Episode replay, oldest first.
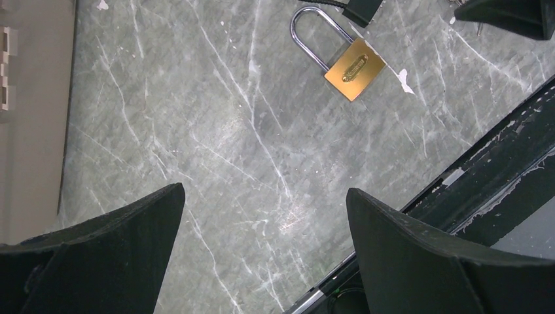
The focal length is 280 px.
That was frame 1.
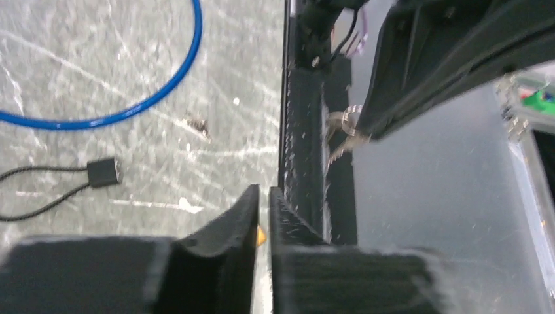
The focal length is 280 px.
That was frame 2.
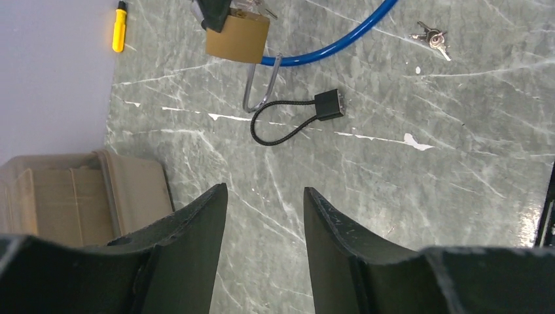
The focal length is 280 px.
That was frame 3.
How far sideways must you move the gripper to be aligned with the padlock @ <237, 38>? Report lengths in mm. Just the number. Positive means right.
-33
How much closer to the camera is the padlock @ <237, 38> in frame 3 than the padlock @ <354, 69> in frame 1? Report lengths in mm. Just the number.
54
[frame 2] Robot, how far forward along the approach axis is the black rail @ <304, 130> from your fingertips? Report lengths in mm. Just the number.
248
